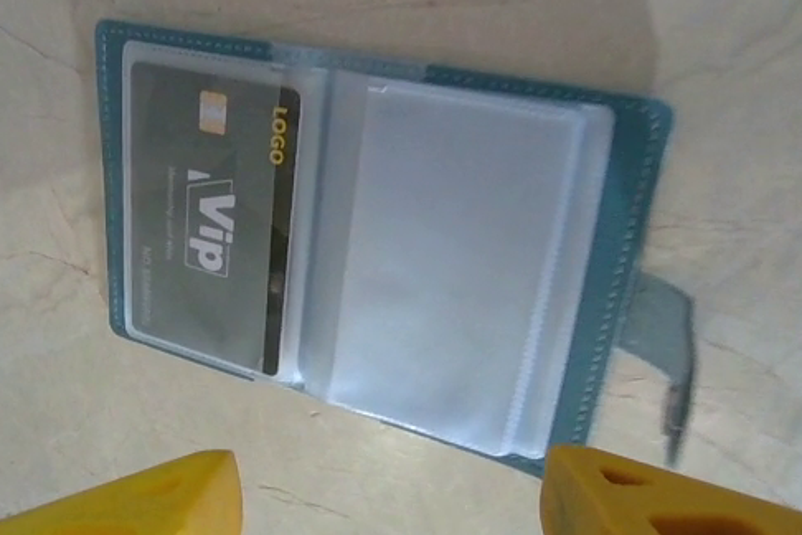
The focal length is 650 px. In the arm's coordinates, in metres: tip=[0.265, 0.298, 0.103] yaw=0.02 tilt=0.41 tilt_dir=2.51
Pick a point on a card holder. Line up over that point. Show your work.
Card holder: pixel (428, 246)
Where the gripper would land: (490, 313)
Gap right in the picture ~ -0.017 m
Gap up in the picture ~ 0.016 m
Picture right, in the arm's axes = (cos(yaw), sin(yaw)) = (cos(0.02), sin(0.02)) = (1.000, 0.020)
Picture up, in the arm's axes = (-sin(yaw), cos(yaw)) = (-0.020, 1.000)
Move = gap right * picture right + gap up * picture up = -0.017 * (1.000, 0.020) + 0.016 * (-0.020, 1.000) = (-0.017, 0.016) m
Target = tip + move = (0.265, 0.298) + (-0.017, 0.016) = (0.248, 0.314) m
Distance to move = sqrt((-0.017)**2 + 0.016**2) = 0.023 m
Already lined up (within 0.02 m)? 0.023 >= 0.02, so no
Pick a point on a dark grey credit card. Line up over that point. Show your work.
Dark grey credit card: pixel (212, 137)
Where the gripper would land: (490, 313)
Gap right in the picture ~ -0.077 m
Gap up in the picture ~ 0.045 m
Picture right, in the arm's axes = (cos(yaw), sin(yaw)) = (cos(0.02), sin(0.02)) = (1.000, 0.020)
Picture up, in the arm's axes = (-sin(yaw), cos(yaw)) = (-0.020, 1.000)
Move = gap right * picture right + gap up * picture up = -0.077 * (1.000, 0.020) + 0.045 * (-0.020, 1.000) = (-0.078, 0.043) m
Target = tip + move = (0.265, 0.298) + (-0.078, 0.043) = (0.187, 0.341) m
Distance to move = sqrt((-0.078)**2 + 0.043**2) = 0.089 m
Already lined up (within 0.02 m)? 0.089 >= 0.02, so no
